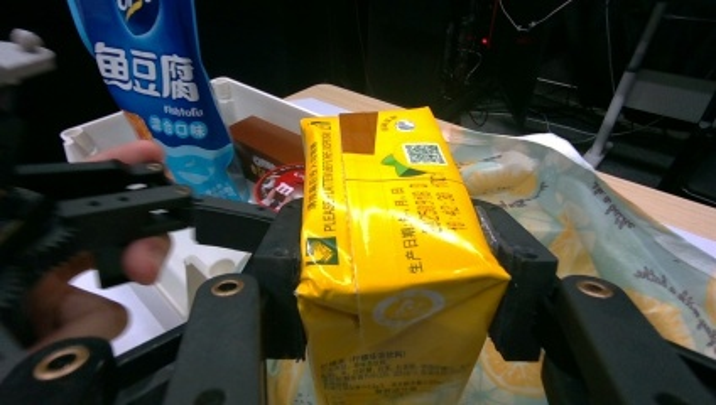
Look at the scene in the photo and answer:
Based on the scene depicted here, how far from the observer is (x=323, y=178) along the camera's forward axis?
0.079 meters

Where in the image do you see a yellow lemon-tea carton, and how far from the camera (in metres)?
(389, 210), 0.071 metres

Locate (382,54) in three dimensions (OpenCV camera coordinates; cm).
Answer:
(11.2, -65.9, 164.0)

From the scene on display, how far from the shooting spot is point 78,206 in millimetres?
139

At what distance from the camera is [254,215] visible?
0.169 meters

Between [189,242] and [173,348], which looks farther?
[189,242]

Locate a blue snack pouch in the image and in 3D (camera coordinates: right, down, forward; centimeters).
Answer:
[154,86], at (-17.2, -9.8, 31.0)

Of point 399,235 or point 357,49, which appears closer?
point 399,235

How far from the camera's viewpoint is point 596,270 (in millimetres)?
176

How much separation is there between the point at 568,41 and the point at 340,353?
83.24 inches

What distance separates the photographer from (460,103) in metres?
1.860

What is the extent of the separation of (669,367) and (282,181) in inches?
10.47

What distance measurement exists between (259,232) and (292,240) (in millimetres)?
107

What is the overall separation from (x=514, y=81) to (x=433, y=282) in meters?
1.821

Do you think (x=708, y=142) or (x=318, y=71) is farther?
(x=318, y=71)

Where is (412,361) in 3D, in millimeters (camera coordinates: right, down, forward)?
(12, 34, 78)

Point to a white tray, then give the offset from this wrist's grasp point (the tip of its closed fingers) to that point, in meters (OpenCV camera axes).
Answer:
(245, 95), offset (-0.144, -0.136, 0.332)

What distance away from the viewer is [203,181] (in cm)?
35.0

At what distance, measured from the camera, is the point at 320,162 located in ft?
0.271

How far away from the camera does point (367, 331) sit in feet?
0.224
